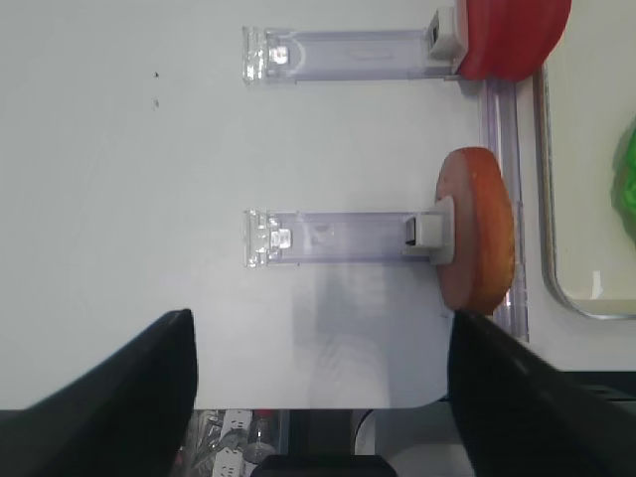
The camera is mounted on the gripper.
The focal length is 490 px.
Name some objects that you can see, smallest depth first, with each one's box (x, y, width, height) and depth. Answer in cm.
- orange toy food: [436, 147, 79, 168], 23.9 cm
- red plastic object: [459, 0, 112, 80], 27.5 cm
- clear plastic rail: [244, 198, 210, 69], 29.0 cm
- clear plastic rail: [243, 28, 209, 56], 34.6 cm

